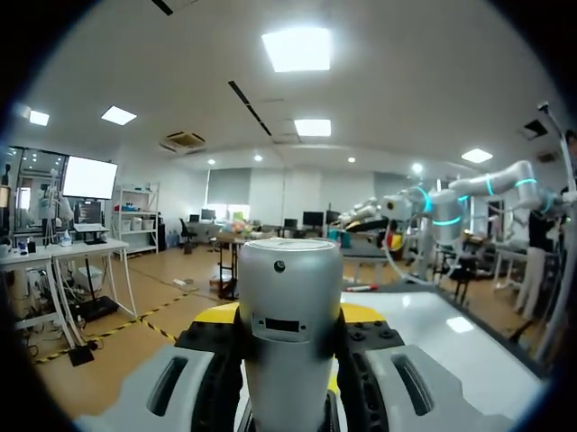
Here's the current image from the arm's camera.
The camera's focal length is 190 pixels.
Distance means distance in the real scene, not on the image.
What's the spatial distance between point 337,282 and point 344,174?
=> about 5.17m
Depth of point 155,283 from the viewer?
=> about 2.14m
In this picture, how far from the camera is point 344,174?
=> about 4.89m
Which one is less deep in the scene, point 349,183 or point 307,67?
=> point 307,67
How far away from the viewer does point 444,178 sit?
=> about 4.39m
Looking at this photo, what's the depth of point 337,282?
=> about 0.08m
